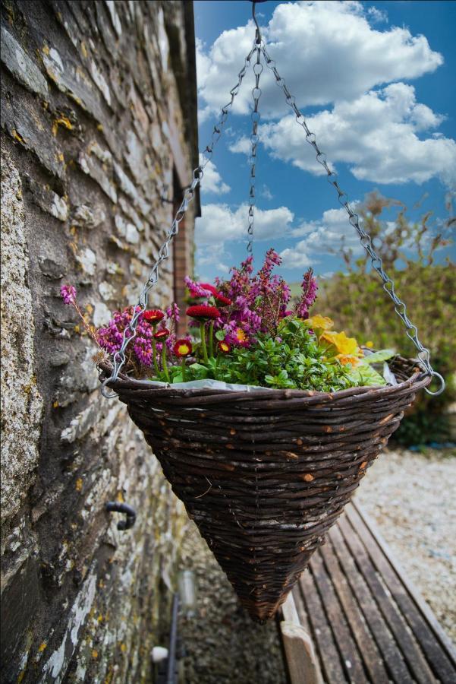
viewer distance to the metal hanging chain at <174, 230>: 71.8 cm
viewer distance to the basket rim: 52.9 cm
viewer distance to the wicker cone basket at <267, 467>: 57.0 cm
